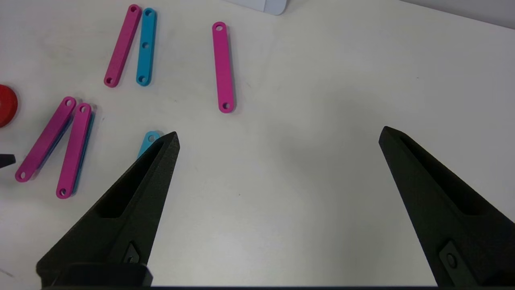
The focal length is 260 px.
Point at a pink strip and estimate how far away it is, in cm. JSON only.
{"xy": [49, 136], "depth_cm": 35.4}
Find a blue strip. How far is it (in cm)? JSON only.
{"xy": [149, 21], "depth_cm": 37.4}
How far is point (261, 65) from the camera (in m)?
0.36
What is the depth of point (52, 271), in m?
0.06
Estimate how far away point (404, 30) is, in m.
0.36
